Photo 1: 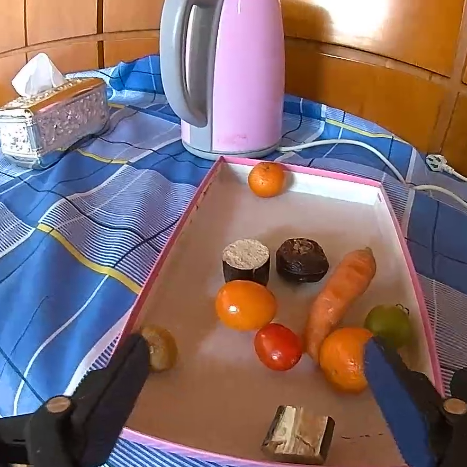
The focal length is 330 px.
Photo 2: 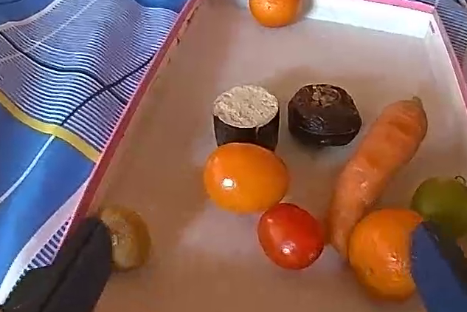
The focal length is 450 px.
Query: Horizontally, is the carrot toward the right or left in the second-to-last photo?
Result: right
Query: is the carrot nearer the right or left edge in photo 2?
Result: right
